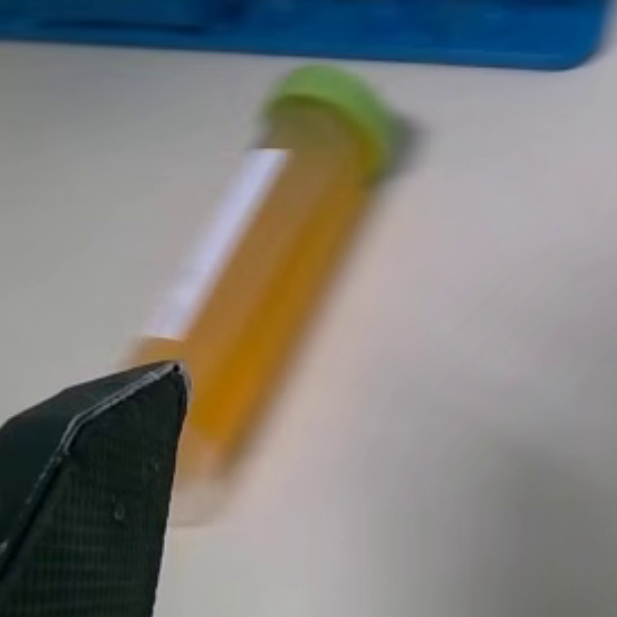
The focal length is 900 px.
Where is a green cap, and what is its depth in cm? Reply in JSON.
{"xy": [332, 86], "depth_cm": 23.1}
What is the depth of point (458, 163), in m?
0.245
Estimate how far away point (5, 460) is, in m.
0.069
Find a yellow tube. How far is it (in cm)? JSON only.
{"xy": [233, 316], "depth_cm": 19.6}
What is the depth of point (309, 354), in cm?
21.2
